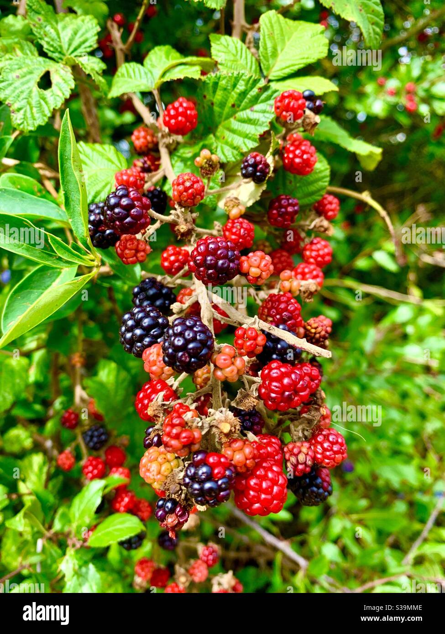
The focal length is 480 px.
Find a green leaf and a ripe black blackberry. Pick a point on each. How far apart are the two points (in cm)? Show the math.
Green leaf: pixel (74, 183), depth ≈ 19.1 cm
Ripe black blackberry: pixel (209, 478), depth ≈ 16.7 cm
Offset in the image plane ≈ 12.1 cm
Depth offset = 19.1 - 16.7 = 2.4 cm
Total distance = sqrt(offset in the image plane^2 + depth offset^2) = sqrt(12.1^2 + 2.4^2) = 12.3 cm
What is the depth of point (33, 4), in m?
0.25
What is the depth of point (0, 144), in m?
0.25
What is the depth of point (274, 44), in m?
0.26
